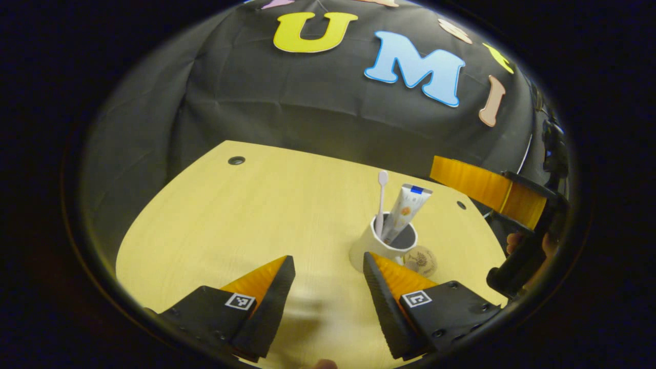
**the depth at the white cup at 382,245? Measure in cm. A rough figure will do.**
approx. 21 centimeters

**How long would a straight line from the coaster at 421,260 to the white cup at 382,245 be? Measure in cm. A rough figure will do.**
approx. 20 centimeters

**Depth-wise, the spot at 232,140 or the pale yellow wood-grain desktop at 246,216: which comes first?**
the pale yellow wood-grain desktop at 246,216

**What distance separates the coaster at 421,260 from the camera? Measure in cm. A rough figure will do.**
approx. 31 centimeters

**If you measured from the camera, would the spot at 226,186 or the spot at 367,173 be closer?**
the spot at 226,186

